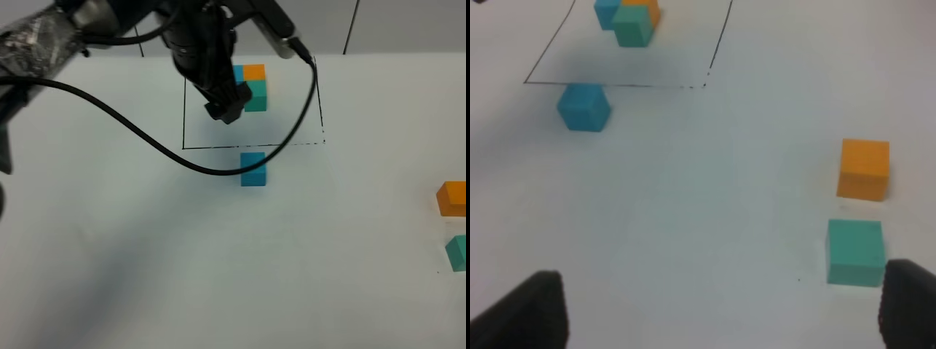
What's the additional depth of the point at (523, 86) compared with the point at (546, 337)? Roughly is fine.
around 47 centimeters

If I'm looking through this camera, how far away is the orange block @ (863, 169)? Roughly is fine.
around 39 centimeters

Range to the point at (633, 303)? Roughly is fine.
around 37 centimeters

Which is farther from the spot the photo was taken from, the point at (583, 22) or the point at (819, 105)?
the point at (583, 22)

